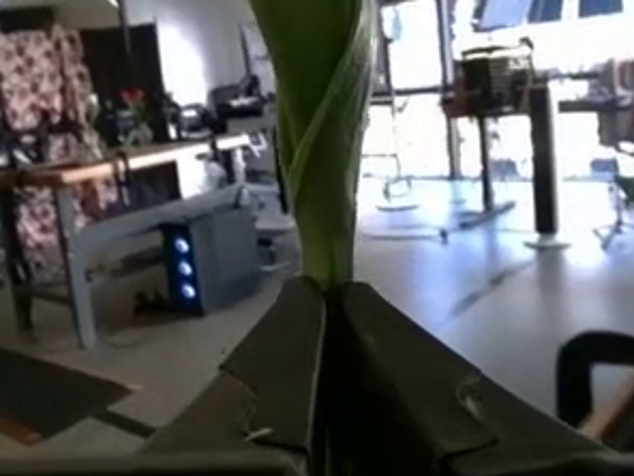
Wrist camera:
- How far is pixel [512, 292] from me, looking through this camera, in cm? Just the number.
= 327.1
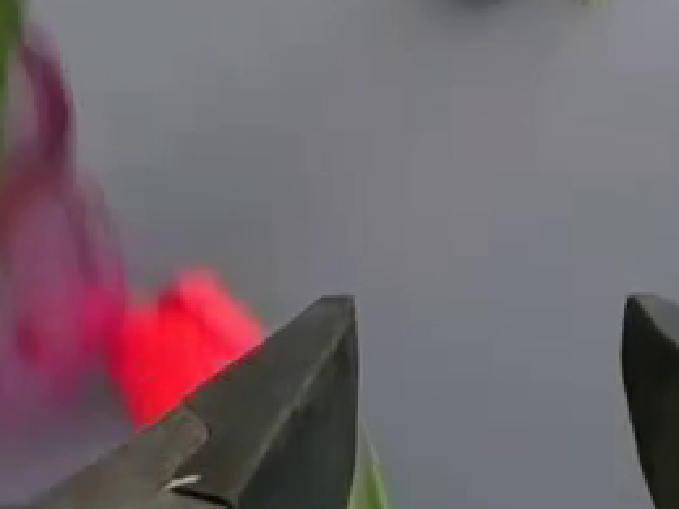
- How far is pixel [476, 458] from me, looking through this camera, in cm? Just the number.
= 23.9
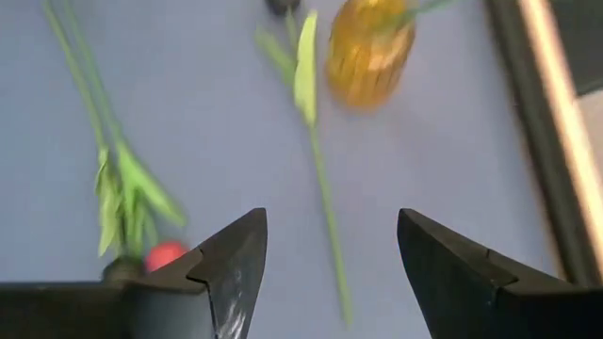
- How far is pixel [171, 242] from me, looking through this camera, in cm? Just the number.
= 28.4
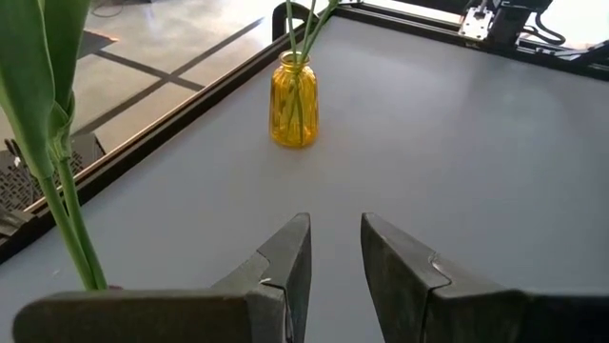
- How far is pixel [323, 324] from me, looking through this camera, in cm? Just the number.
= 26.2
